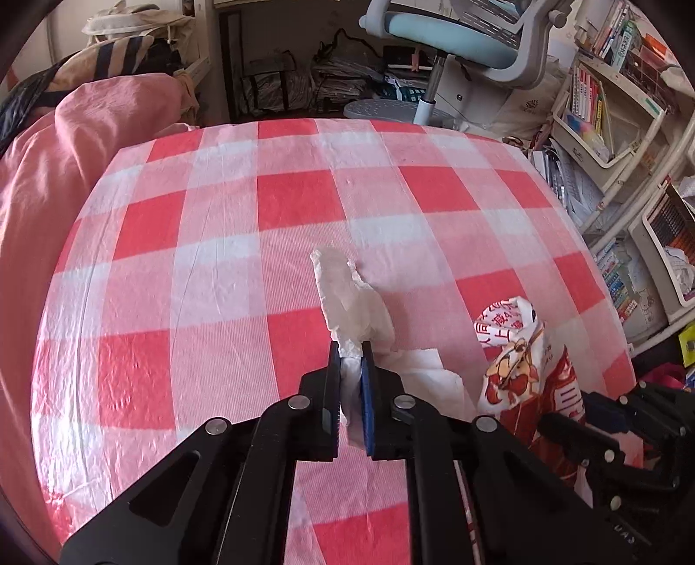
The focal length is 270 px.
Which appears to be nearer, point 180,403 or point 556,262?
point 180,403

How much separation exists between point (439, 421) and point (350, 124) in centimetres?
25.7

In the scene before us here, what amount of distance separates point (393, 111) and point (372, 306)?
86.0 cm

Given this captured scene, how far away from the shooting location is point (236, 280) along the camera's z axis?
0.460 feet

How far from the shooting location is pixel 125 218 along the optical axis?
149 millimetres

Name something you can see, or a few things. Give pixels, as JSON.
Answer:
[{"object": "blue office chair", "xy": [456, 48]}, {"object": "pink quilt", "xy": [65, 165]}, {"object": "crumpled white tissue", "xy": [354, 300]}]

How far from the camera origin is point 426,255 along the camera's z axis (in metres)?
0.163

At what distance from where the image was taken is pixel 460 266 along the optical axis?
16.2 centimetres

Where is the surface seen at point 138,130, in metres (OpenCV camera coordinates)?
(-0.273, -0.201, 0.229)

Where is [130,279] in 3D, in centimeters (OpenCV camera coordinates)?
(-13.6, -0.2, 12.9)

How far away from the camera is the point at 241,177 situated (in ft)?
0.589

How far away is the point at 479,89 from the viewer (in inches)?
25.20

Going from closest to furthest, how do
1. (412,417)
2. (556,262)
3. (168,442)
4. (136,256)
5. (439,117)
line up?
(412,417) < (168,442) < (136,256) < (556,262) < (439,117)

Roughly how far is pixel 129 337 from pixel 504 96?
0.932 metres

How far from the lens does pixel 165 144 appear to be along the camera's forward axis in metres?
0.195

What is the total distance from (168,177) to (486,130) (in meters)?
0.856

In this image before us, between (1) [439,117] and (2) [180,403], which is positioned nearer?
(2) [180,403]

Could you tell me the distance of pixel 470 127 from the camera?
0.680 metres
